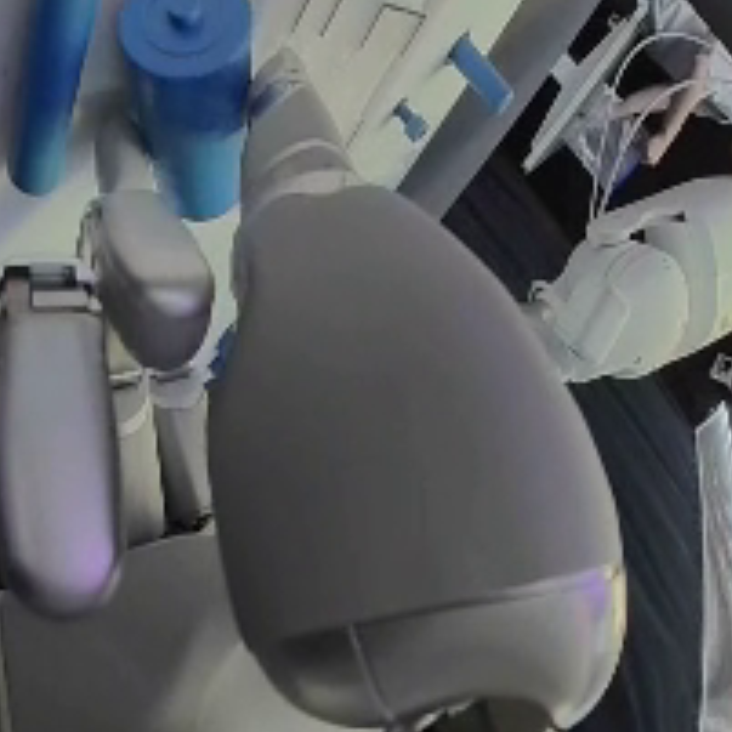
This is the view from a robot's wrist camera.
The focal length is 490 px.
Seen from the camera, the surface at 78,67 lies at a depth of 8.3 cm.
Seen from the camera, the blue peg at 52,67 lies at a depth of 7.8 cm.
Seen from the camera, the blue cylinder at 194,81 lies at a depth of 9.2 cm.
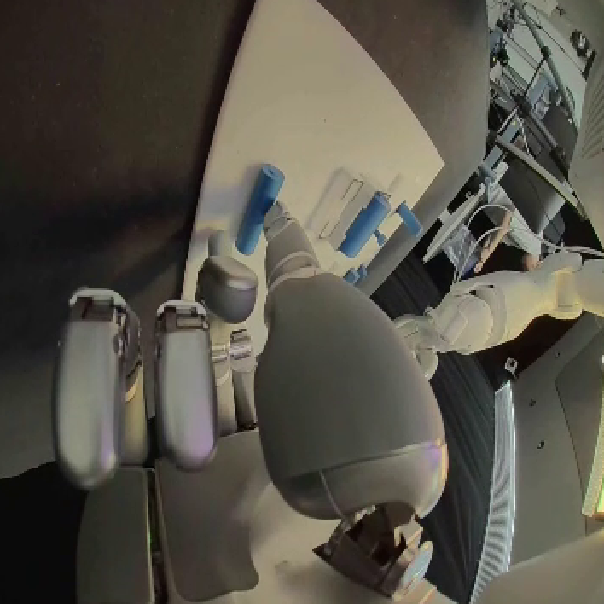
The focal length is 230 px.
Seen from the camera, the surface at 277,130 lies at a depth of 11.0 cm.
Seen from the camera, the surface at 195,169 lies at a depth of 10.0 cm.
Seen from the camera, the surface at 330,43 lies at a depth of 8.8 cm.
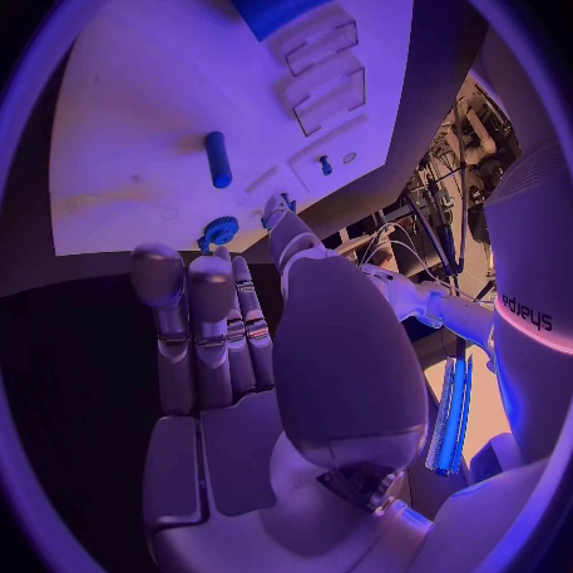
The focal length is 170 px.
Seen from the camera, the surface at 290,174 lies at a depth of 22.0 cm.
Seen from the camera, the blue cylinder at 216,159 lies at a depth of 10.7 cm.
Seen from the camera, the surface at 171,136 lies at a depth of 9.5 cm.
